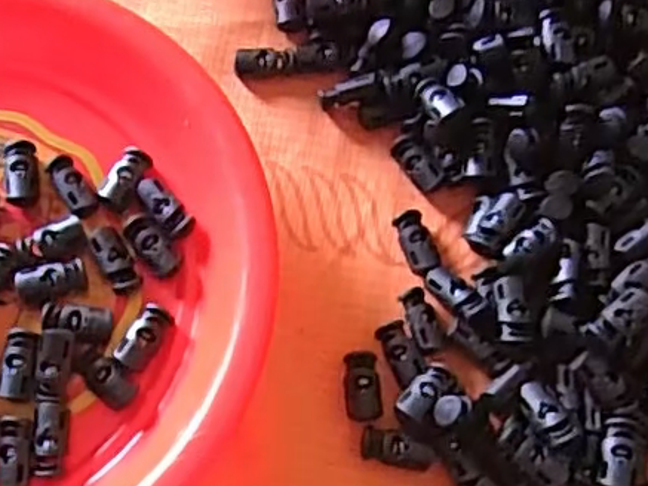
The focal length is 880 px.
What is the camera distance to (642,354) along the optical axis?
0.36 m

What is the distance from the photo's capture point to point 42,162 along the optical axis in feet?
1.18

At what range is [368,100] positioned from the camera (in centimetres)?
39.8

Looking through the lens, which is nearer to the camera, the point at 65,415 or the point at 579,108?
the point at 65,415

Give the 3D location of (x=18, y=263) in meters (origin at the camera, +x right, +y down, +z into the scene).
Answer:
(-0.121, 0.008, 0.339)

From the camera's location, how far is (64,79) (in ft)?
1.24

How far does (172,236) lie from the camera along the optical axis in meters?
0.35

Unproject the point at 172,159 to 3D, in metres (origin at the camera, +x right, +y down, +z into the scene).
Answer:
(-0.064, -0.035, 0.369)

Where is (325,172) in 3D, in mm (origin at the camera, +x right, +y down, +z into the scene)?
(0, -31, 396)

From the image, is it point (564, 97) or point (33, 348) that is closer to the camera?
point (33, 348)

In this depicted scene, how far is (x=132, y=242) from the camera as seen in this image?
35.1 cm

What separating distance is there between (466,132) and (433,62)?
0.112 ft

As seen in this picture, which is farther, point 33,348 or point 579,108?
point 579,108

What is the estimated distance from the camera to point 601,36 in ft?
1.33

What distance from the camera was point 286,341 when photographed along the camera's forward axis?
1.190 feet

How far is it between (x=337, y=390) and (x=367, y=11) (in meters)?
0.17

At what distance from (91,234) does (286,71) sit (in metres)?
0.12

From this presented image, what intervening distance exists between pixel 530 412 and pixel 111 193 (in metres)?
0.19

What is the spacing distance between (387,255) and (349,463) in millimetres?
90

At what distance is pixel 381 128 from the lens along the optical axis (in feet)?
1.32

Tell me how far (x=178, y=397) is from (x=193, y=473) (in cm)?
2.9
